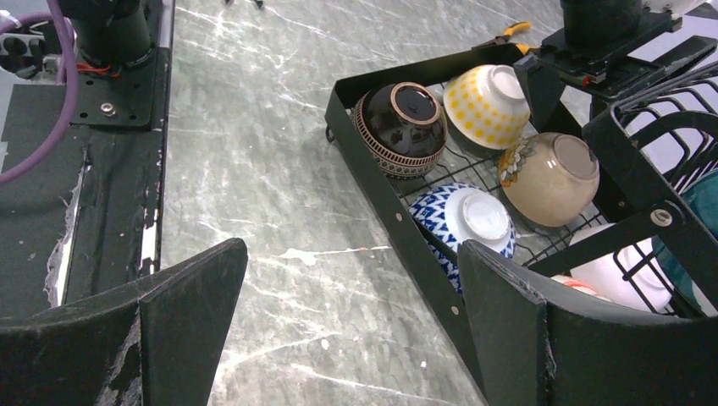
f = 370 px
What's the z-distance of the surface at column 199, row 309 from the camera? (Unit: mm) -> 110
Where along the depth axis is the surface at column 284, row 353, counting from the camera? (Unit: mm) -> 311
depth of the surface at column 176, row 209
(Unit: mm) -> 339
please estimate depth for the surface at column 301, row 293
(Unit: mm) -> 338
